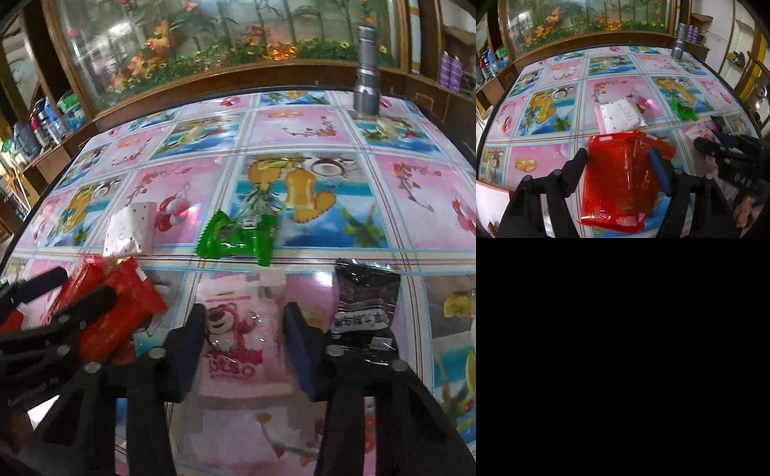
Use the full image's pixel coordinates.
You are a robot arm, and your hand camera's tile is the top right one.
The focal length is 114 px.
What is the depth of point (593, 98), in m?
0.202
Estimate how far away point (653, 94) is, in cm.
20.6
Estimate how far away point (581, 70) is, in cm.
27.2
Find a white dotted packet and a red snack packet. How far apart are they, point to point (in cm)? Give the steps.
White dotted packet: pixel (623, 115), depth ~ 15.0 cm
Red snack packet: pixel (621, 183), depth ~ 8.8 cm
Gap in the image plane ~ 6.2 cm
Depth gap = 15.0 - 8.8 = 6.2 cm
Total distance = sqrt(gap in the image plane**2 + depth gap**2) = sqrt(6.2**2 + 6.2**2) = 8.8 cm
